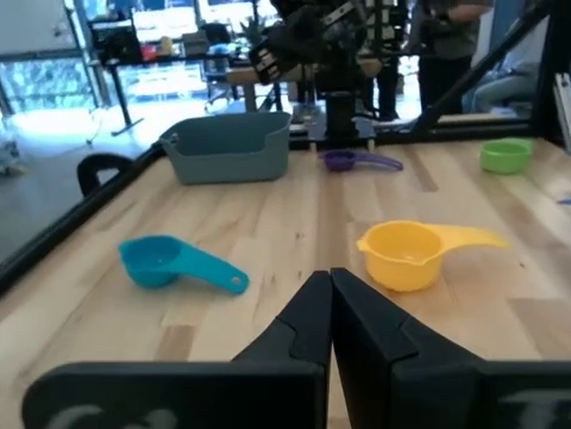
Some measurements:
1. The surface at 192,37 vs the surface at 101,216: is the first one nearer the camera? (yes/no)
no
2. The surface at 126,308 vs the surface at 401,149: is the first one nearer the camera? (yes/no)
yes
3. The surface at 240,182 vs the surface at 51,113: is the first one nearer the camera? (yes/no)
yes
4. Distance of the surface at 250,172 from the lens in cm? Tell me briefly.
Close to 63.0 cm.
